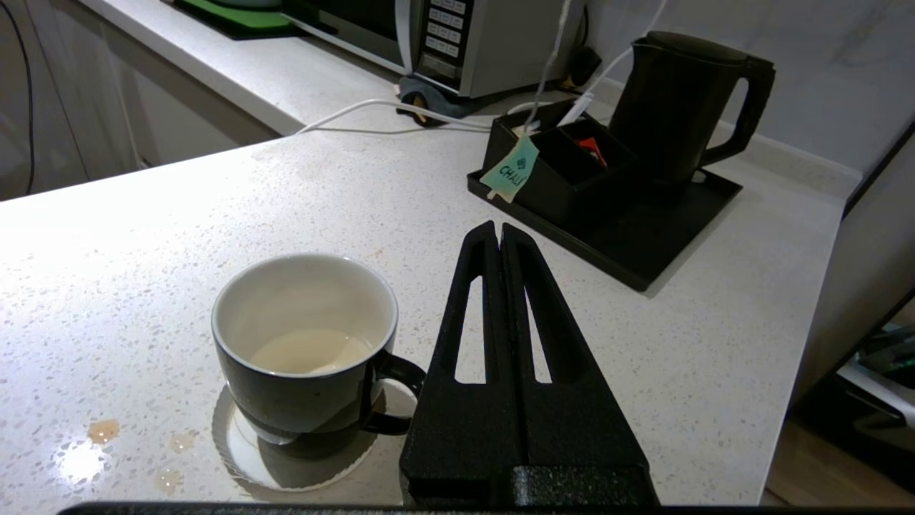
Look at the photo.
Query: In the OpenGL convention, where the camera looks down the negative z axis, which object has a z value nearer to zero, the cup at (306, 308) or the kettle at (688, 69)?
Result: the cup
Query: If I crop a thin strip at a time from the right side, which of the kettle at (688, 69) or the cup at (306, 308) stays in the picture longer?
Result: the cup
